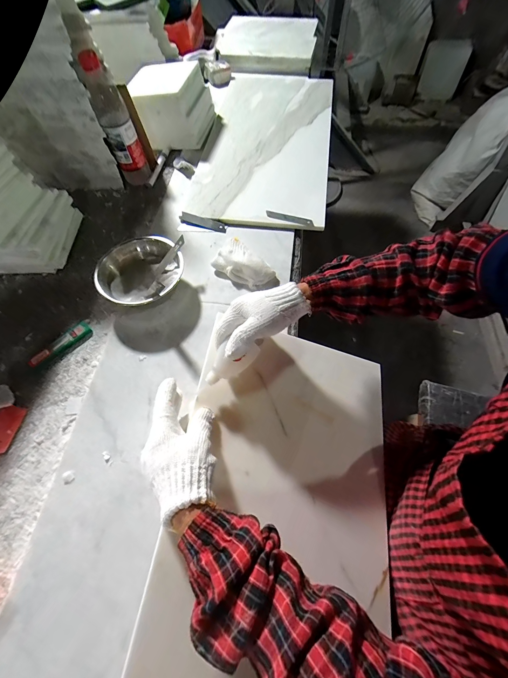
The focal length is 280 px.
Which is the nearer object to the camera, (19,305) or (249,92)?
(19,305)

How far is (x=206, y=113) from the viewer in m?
0.753

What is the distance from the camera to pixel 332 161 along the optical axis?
1.993 meters

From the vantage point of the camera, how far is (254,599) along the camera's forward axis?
0.209 meters

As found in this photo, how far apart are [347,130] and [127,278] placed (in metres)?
2.081

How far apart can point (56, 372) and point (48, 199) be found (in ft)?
1.108

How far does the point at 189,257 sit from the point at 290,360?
0.986 ft

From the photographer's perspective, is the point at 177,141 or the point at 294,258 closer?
the point at 294,258

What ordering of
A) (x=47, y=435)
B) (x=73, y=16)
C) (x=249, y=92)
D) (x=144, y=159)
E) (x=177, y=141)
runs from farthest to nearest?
1. (x=249, y=92)
2. (x=177, y=141)
3. (x=144, y=159)
4. (x=73, y=16)
5. (x=47, y=435)

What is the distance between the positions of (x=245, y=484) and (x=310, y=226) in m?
0.481

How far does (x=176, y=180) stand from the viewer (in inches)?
26.26

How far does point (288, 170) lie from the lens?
28.08 inches

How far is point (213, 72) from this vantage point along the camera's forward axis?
870mm

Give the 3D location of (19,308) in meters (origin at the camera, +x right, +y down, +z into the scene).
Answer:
(-0.440, -0.057, 0.522)

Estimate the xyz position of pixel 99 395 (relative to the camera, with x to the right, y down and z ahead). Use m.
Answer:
(-0.240, 0.088, 0.432)

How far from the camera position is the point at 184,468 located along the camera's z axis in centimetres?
27.6

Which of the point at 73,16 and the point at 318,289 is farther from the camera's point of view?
the point at 73,16

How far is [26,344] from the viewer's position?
0.489 meters

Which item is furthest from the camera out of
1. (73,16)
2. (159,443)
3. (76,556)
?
(73,16)

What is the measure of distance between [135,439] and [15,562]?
19.1cm

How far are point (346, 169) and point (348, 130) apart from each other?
22.9 centimetres

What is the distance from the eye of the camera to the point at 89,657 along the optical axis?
0.302 meters

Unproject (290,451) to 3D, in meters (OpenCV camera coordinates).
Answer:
(0.051, 0.155, 0.386)
